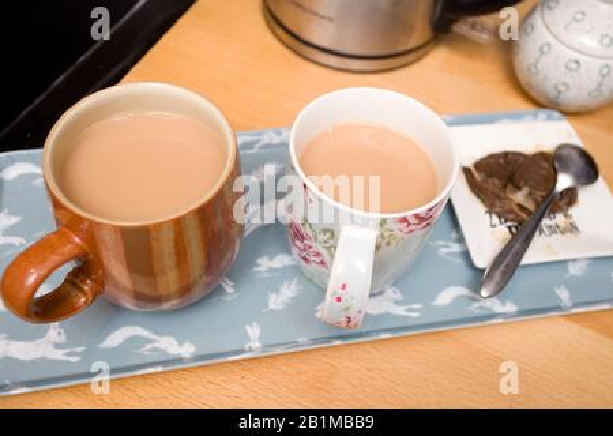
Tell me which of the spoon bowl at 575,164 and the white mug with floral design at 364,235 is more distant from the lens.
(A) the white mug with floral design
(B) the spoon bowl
(B) the spoon bowl
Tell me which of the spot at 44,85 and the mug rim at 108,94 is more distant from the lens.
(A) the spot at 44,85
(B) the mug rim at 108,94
(A) the spot at 44,85
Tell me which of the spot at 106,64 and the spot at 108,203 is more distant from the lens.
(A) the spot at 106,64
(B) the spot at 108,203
(A) the spot at 106,64
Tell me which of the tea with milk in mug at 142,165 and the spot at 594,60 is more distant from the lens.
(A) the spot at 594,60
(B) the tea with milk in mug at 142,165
(A) the spot at 594,60
